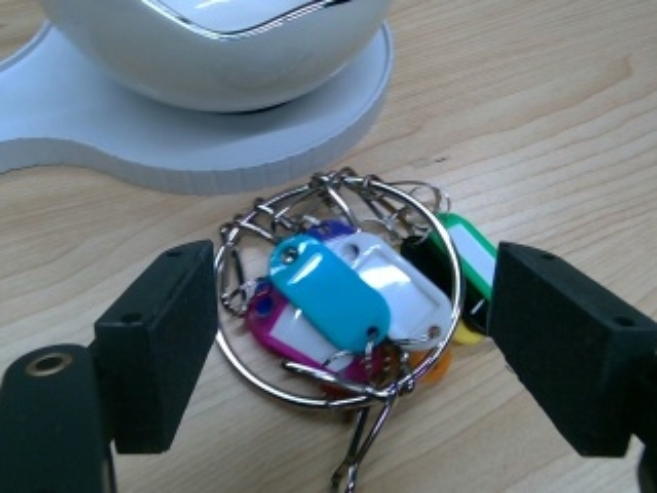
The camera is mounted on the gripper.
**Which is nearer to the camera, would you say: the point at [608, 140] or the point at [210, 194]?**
point at [210, 194]

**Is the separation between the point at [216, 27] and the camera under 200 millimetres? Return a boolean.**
True

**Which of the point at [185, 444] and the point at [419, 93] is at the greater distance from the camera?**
point at [419, 93]

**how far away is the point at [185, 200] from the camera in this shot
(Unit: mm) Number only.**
181

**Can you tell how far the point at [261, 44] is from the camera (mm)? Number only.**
135

